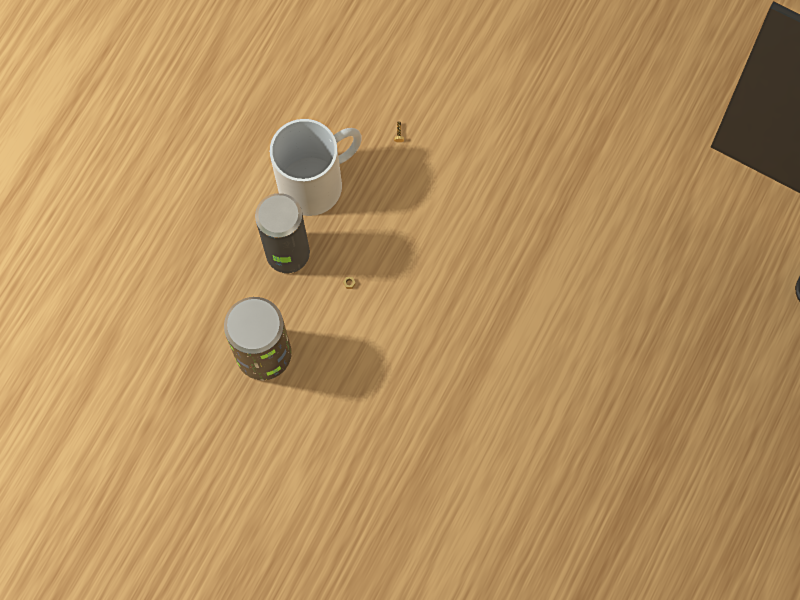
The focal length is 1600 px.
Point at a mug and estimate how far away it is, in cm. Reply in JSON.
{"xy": [308, 159], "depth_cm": 195.4}
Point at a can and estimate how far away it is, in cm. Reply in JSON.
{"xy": [258, 338], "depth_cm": 176.2}
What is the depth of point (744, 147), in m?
1.80
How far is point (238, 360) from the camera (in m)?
1.82
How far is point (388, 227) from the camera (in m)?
1.93
